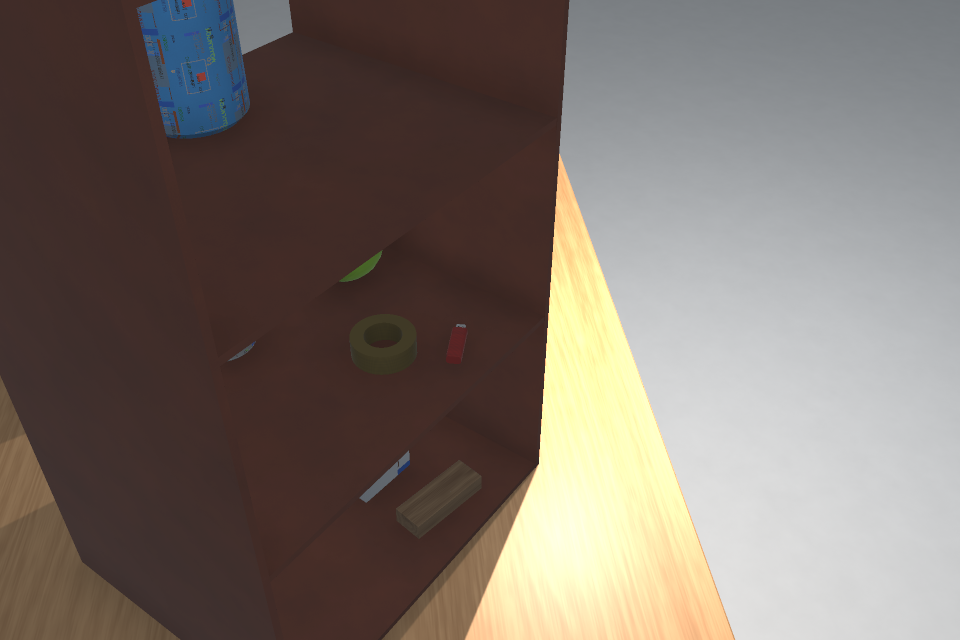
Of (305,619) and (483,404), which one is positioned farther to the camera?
(483,404)

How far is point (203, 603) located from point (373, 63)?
17.53 inches

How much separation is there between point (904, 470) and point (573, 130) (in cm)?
145.5

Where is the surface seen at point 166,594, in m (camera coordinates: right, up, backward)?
(-0.250, -0.219, -0.744)

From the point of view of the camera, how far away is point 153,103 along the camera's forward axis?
39.1 cm

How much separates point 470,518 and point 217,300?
1.424ft

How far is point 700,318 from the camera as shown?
2.134 m

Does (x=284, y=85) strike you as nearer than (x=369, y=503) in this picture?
Yes

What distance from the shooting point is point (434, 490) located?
0.884 metres

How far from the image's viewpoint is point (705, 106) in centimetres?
295.5

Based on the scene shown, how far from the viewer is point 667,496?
0.912 metres

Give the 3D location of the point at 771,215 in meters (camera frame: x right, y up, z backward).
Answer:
(0.772, 0.277, -2.468)

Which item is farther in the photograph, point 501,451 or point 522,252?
point 501,451

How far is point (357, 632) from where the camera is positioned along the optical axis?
789 mm

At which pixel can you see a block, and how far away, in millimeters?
(438, 499), 876 millimeters

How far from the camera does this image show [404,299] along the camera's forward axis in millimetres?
833

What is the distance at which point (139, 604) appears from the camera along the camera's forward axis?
0.809 metres

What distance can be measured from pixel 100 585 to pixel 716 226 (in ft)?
6.301
